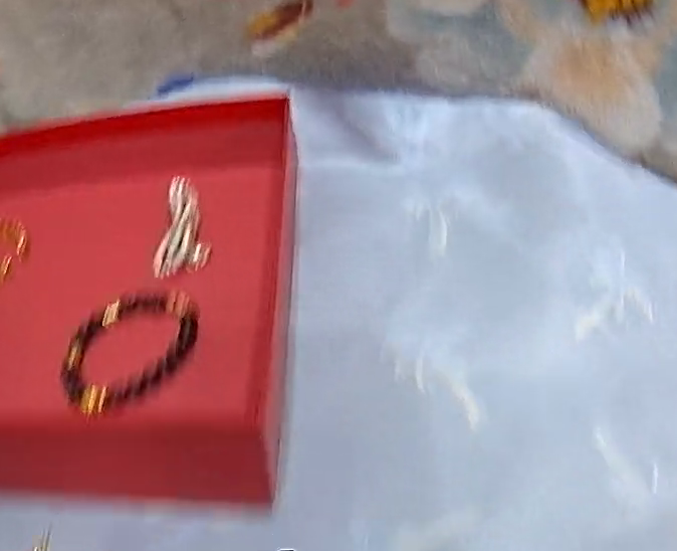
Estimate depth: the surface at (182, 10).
About 38.4 centimetres from the camera.

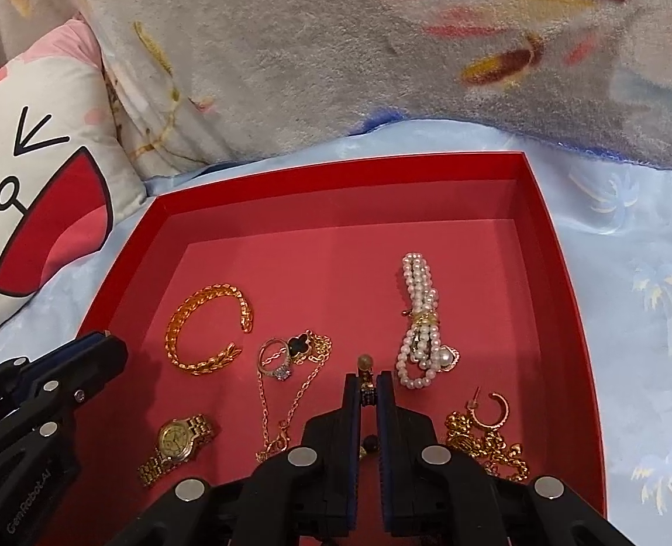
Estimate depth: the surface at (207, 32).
About 23.1 centimetres from the camera.

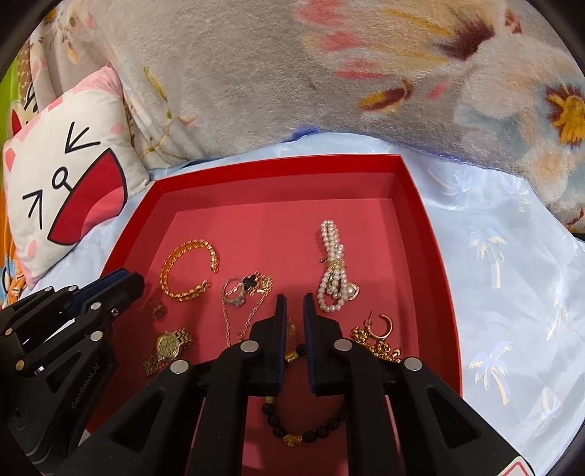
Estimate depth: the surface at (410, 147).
About 17.5 centimetres from the camera.

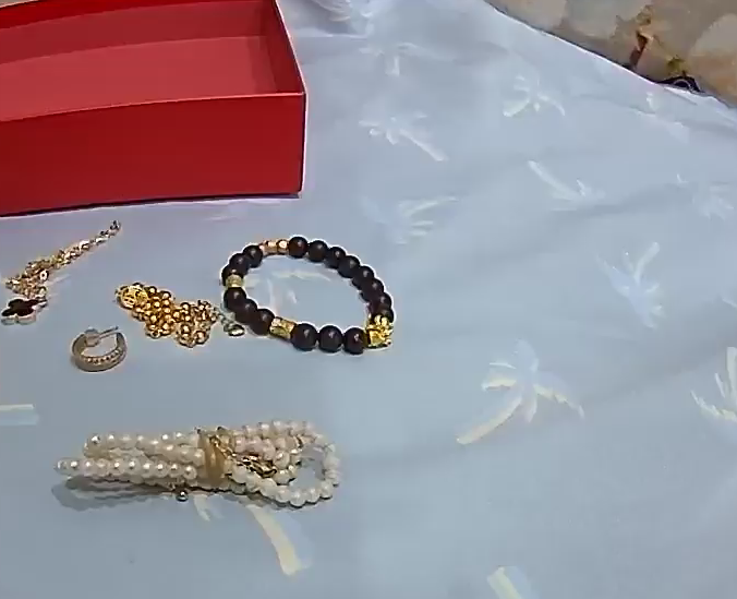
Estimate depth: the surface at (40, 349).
About 20.3 centimetres from the camera.

